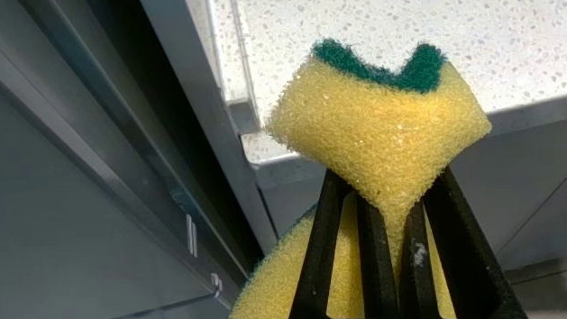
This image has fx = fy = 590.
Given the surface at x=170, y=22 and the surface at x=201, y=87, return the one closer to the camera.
the surface at x=170, y=22

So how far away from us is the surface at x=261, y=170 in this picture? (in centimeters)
approximately 38.2 centimetres

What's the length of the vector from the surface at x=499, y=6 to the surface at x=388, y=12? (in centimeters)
approximately 7.8 centimetres

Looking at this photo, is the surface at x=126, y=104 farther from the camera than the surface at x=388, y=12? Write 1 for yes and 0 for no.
0

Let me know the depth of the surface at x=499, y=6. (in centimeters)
approximately 39.2 centimetres

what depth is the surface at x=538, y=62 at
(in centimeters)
approximately 37.2 centimetres

